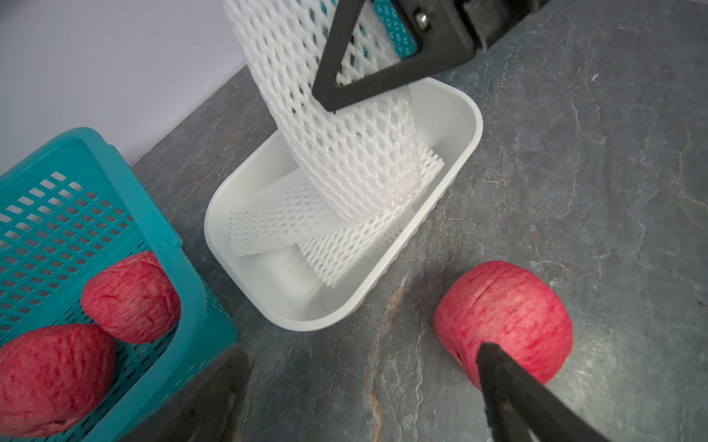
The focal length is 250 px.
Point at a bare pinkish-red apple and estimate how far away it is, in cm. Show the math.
Position in the image: (497, 306)
Edges: (459, 363), (553, 291)
Apparent span = √((553 − 459)² + (363 − 291)²) = 118 px
Actual span ≈ 6.9 cm
Depth = focal length × actual span / apparent span = 250 × 6.9 / 118 = 14.6 cm
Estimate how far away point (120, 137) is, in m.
0.368
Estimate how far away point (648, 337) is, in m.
0.186
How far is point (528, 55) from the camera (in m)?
0.331
